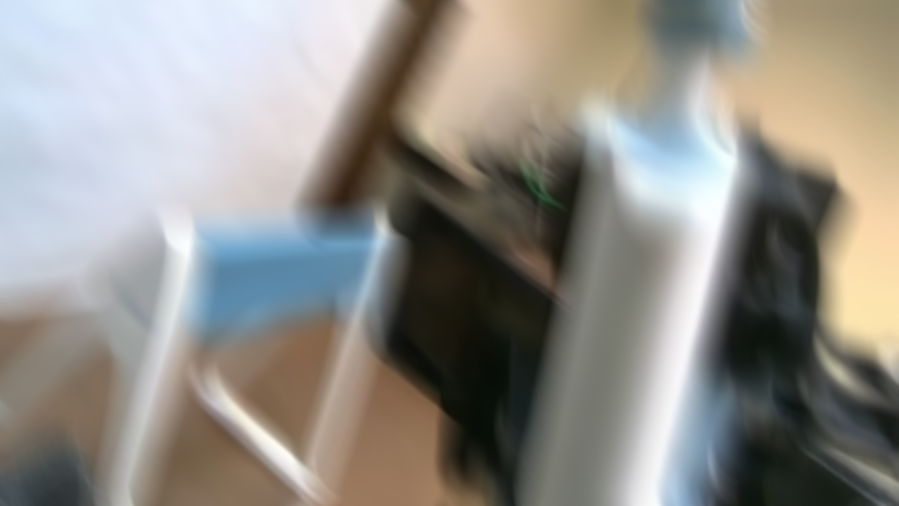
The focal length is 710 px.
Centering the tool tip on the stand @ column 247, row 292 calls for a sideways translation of 140 mm left.
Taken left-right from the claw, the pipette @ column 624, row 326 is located 34 mm right.
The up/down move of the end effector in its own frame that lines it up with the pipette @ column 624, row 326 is 3 mm up.
